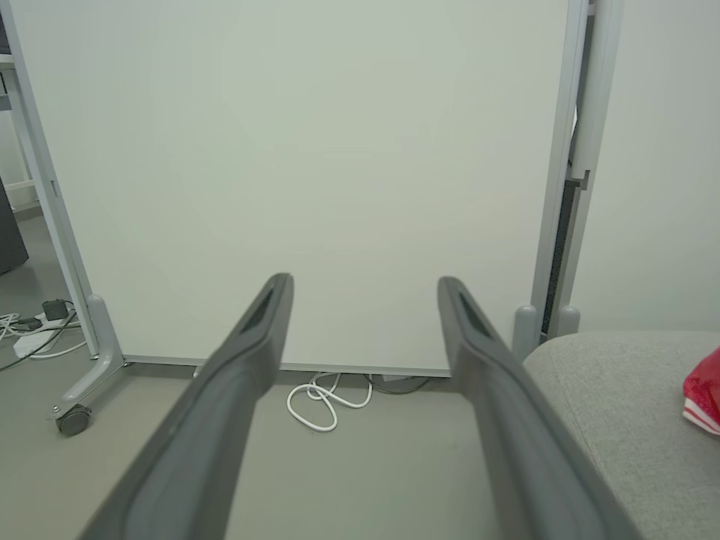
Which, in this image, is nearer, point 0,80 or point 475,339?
point 475,339

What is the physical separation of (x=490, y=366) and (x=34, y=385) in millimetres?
1244

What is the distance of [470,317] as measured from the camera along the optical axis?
0.091m

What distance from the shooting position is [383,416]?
783mm

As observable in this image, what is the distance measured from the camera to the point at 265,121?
25.22 inches

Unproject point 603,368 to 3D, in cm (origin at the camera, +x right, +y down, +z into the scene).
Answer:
(24.8, 10.1, 36.3)

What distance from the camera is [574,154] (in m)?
0.597

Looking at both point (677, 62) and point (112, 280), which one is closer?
point (677, 62)

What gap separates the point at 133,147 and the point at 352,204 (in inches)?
16.93

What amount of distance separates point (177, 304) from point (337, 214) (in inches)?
16.80

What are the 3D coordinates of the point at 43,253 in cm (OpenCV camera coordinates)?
(-172.0, -8.7, 196.9)

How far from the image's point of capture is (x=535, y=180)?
24.23 inches

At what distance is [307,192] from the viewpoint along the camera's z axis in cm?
68.0

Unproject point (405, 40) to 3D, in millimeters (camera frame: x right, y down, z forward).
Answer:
(70, -358, 561)

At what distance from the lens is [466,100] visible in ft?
1.910

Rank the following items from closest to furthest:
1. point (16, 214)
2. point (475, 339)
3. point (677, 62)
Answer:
point (475, 339) < point (677, 62) < point (16, 214)

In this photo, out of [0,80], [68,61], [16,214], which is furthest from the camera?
[16,214]

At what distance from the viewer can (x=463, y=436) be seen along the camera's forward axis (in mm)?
720

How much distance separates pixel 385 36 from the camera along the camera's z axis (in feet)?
1.848

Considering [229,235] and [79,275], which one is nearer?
[229,235]

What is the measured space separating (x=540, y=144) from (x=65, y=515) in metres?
1.011

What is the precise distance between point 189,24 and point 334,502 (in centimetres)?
83.1

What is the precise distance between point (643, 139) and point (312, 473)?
800 mm
